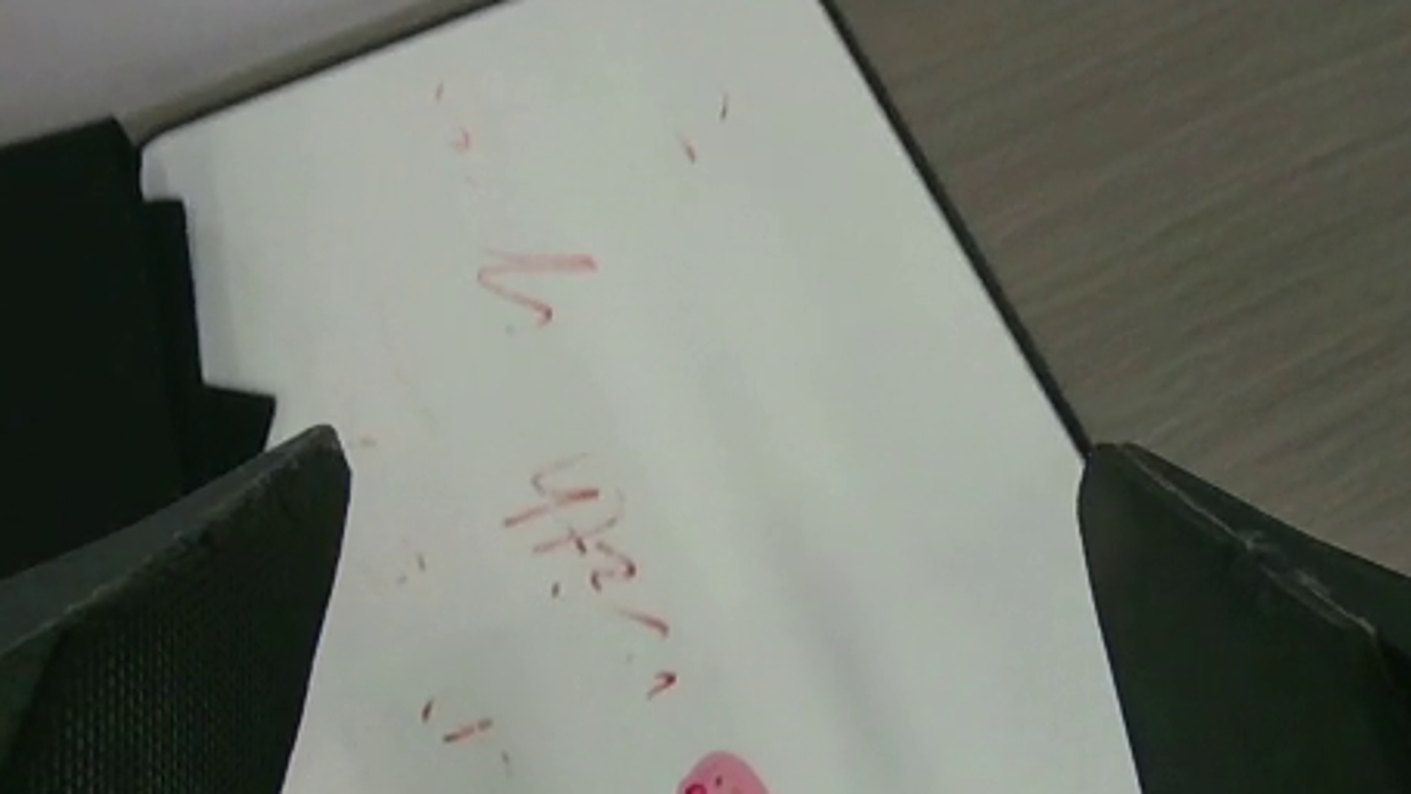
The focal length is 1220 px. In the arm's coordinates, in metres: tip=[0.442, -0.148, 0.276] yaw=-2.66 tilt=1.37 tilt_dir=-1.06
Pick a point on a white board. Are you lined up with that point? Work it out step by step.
White board: pixel (714, 460)
Going straight down, the gripper lands at: (825, 758)
Offset right in the picture ≈ -0.035 m
Offset up in the picture ≈ 0.097 m
Picture right, in the arm's axes = (cos(yaw), sin(yaw)) = (cos(-2.66), sin(-2.66)) = (-0.886, -0.463)
Picture up, in the arm's axes = (-sin(yaw), cos(yaw)) = (0.463, -0.886)
Move = offset right × picture right + offset up × picture up = -0.035 × (-0.886, -0.463) + 0.097 × (0.463, -0.886) = (0.076, -0.070) m
Goal = tip + move = (0.442, -0.148) + (0.076, -0.070) = (0.518, -0.218) m
Distance to move = √(0.076² + (-0.070)²) = 0.103 m
Lined up (within 0.02 m)? 0.103 ≥ 0.02, so no
